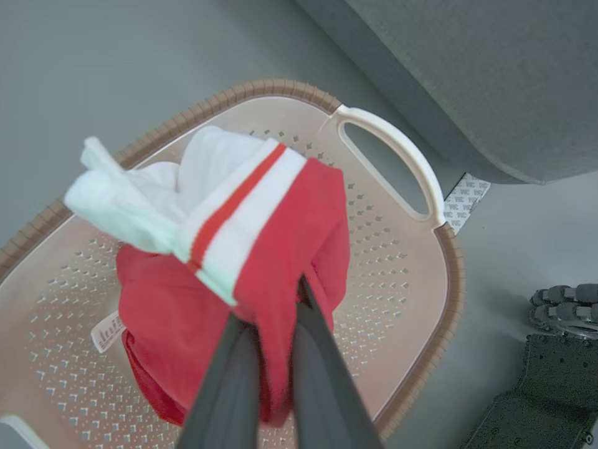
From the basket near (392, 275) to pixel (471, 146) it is 15.4 cm.
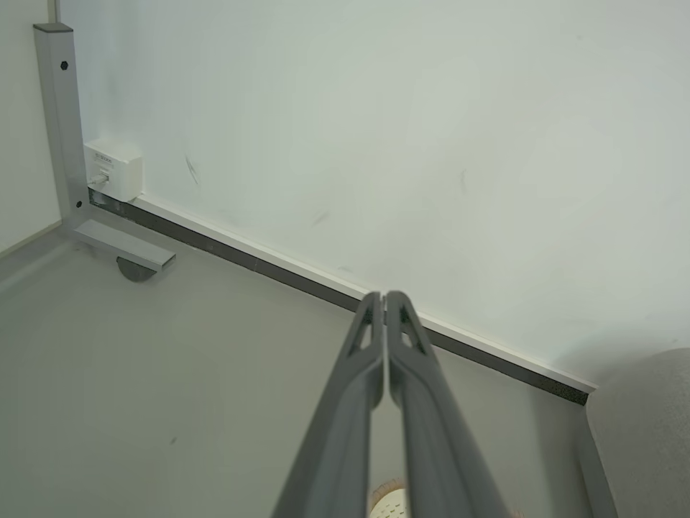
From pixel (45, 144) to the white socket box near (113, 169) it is 14.8 cm.
